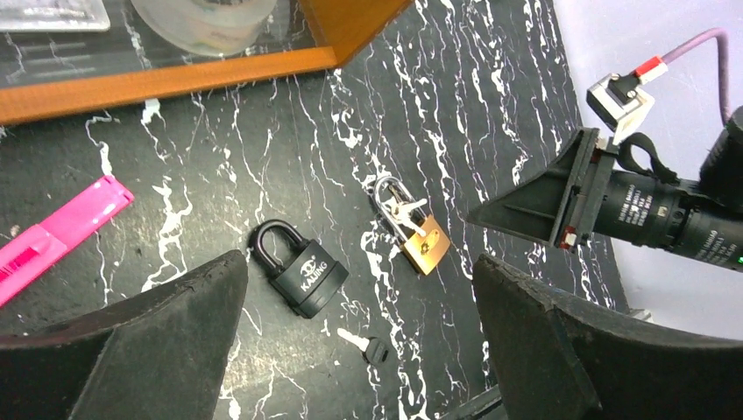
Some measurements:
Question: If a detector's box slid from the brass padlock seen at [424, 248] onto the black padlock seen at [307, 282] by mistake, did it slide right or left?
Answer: left

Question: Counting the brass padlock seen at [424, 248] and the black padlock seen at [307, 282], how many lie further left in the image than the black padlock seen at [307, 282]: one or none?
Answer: none

